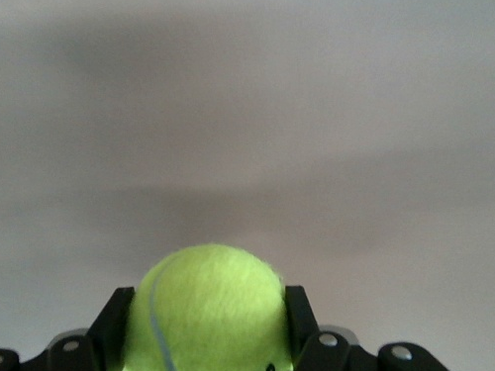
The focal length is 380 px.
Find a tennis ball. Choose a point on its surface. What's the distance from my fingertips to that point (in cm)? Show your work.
Where the fingertips would meet: pixel (209, 302), depth: about 16.4 cm
Tennis ball: pixel (207, 324), depth: about 11.6 cm
Forward = object depth - fingertip depth = 11.6 - 16.4 = -4.8 cm
Right of the fingertips: about 0.2 cm
Down from the fingertips: about -1.1 cm
Total distance = sqrt(forward^2 + right^2 + down^2) = sqrt((-4.8)^2 + 0.2^2 + (-1.1)^2) = 4.9 cm
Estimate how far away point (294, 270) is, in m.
0.268
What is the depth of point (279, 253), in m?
0.262
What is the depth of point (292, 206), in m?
0.246
